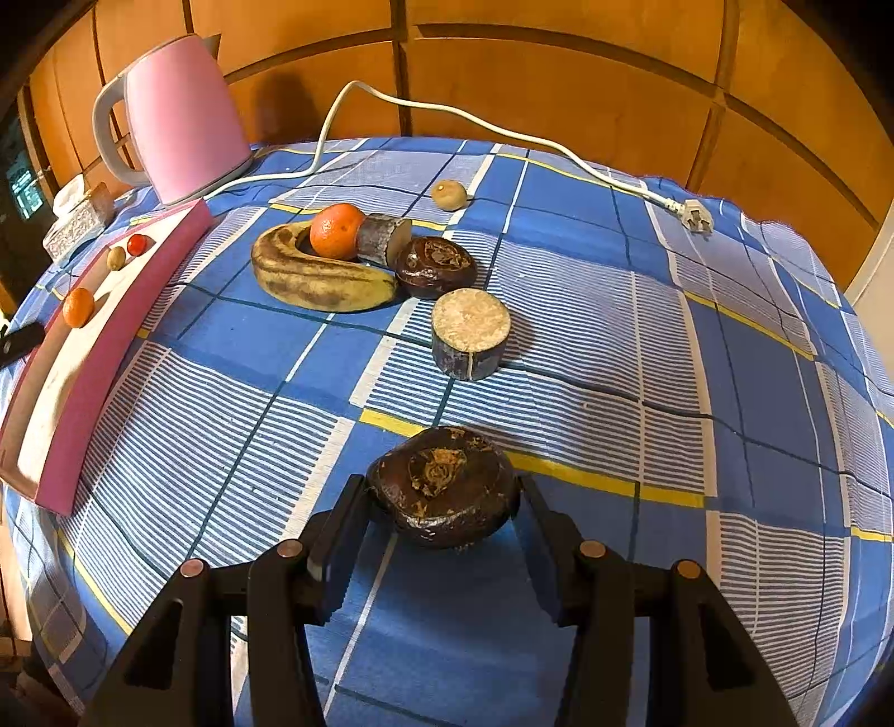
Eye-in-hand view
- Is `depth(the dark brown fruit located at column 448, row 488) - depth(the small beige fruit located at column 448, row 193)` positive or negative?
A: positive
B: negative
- B: negative
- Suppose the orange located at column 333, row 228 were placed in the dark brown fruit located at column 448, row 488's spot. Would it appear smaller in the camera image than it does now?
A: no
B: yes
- A: no
